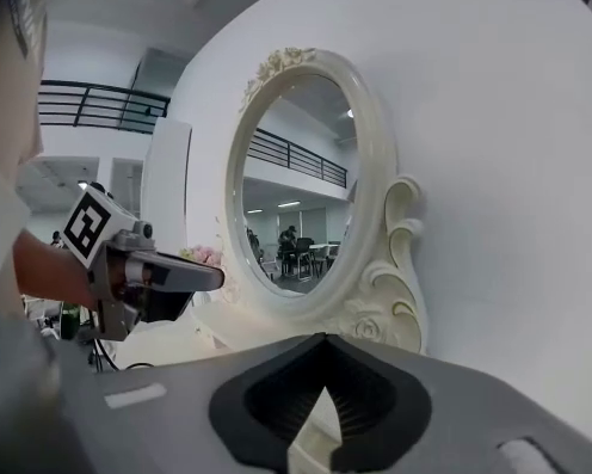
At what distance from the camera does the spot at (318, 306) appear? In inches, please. about 12.6 in
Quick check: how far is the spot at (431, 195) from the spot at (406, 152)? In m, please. about 0.075 m
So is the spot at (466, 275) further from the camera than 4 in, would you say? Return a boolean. true
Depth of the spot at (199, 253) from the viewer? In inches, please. about 26.8 in
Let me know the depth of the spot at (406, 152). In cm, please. about 22.2 cm
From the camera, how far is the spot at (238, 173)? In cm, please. about 58.5 cm
